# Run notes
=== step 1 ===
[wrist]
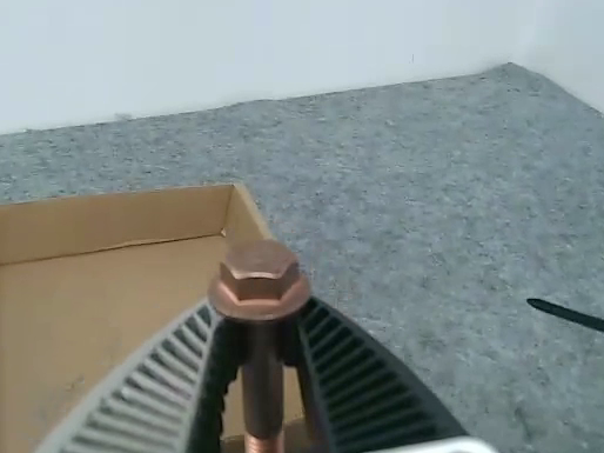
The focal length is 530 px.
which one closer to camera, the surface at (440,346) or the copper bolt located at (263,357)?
The copper bolt located at (263,357)
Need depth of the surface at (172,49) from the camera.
397 mm
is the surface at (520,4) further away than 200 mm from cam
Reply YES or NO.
YES
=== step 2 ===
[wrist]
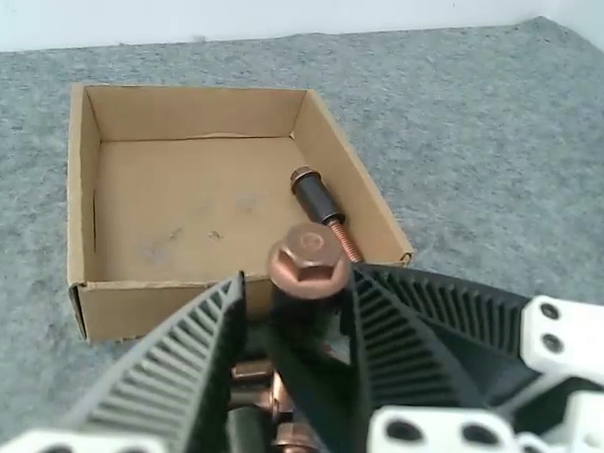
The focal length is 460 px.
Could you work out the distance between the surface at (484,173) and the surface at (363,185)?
149 mm
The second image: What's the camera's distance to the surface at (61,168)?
288 mm
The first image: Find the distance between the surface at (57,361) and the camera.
239 mm
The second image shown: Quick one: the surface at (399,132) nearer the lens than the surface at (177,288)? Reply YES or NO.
NO
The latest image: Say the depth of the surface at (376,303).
112 mm
